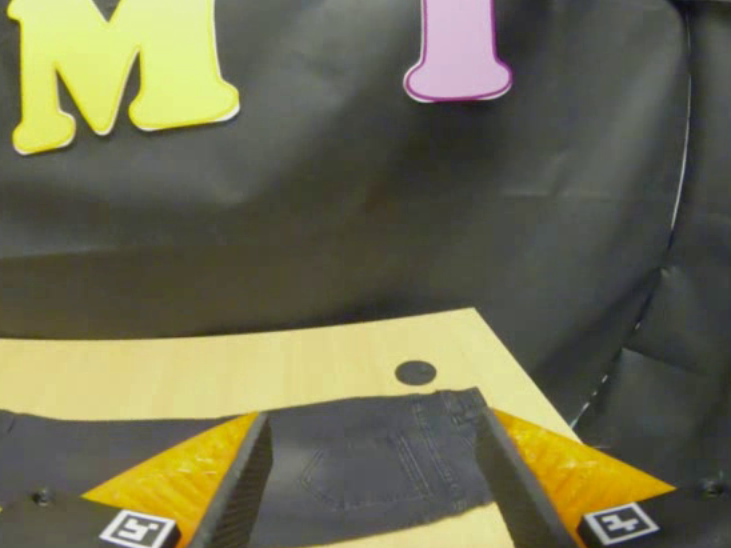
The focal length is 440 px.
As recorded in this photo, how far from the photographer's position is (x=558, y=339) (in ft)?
2.60

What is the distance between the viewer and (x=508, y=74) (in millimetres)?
534

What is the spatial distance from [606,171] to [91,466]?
2.927 feet

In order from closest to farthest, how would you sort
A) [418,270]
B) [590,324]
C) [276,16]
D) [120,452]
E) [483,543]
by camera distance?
[483,543] < [120,452] < [276,16] < [418,270] < [590,324]

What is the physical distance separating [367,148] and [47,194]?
45.7 centimetres

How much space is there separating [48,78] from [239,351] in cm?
52.7

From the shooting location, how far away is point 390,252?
0.65 m

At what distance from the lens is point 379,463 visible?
1.326 ft

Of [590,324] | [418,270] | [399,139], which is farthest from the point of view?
[590,324]

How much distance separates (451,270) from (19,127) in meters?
0.71

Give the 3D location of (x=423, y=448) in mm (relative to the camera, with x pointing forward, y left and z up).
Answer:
(418, -61, -211)

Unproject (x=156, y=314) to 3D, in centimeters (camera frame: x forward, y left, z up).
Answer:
(60.6, 32.3, -7.5)

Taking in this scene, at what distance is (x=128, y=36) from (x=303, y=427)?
575 mm

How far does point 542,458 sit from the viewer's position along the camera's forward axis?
0.11 m

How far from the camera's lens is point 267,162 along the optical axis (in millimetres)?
519

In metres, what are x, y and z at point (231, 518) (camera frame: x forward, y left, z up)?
(0.090, 0.034, -0.072)

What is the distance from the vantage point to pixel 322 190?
0.56 metres

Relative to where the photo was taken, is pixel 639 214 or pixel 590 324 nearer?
pixel 639 214

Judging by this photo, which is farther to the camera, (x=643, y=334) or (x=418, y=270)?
(x=643, y=334)

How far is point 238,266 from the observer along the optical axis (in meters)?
0.59

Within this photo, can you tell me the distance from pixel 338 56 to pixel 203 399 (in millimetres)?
527

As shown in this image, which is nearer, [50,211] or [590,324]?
[50,211]

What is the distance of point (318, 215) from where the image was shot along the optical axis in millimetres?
582
